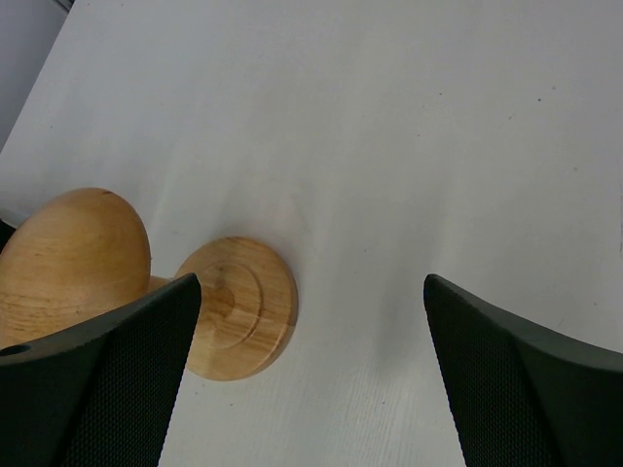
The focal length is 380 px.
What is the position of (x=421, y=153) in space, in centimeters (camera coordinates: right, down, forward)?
(12.3, -8.9, 41.3)

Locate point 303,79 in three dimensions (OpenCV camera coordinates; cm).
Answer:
(-0.7, -20.3, 49.6)

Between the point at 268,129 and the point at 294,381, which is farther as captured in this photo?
the point at 268,129

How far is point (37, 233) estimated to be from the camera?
226 millimetres

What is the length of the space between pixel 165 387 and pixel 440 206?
0.334 meters

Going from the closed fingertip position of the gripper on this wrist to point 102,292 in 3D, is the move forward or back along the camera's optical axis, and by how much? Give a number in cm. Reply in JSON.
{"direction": "forward", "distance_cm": 5.9}

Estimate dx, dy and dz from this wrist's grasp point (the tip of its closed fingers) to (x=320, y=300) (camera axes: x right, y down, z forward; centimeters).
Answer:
(1.4, 5.1, 25.0)

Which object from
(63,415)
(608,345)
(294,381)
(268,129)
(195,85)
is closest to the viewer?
(63,415)

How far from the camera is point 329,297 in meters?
0.397

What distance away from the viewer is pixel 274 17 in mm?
549

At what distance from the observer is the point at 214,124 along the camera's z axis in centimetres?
52.2

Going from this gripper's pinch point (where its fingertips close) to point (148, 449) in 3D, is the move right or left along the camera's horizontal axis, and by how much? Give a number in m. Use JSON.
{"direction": "left", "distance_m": 0.043}

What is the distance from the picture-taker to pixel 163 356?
11.5cm

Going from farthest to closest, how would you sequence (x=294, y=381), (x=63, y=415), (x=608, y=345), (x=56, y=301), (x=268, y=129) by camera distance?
(x=268, y=129) → (x=294, y=381) → (x=608, y=345) → (x=56, y=301) → (x=63, y=415)

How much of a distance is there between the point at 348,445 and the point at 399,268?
0.173m

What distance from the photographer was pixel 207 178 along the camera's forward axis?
19.60 inches

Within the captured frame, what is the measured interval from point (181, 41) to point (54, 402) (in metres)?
0.646

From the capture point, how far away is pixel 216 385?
1.343ft

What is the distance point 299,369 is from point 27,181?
55.1 cm

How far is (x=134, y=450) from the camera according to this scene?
98 millimetres

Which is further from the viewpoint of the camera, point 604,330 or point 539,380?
point 604,330

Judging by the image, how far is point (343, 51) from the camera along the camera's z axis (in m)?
0.490

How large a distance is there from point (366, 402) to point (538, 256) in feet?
0.687

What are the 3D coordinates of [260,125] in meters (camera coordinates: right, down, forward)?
(-0.062, -0.141, 0.495)

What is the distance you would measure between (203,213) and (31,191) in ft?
1.108

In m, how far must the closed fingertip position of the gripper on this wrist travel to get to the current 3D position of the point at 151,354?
0.063
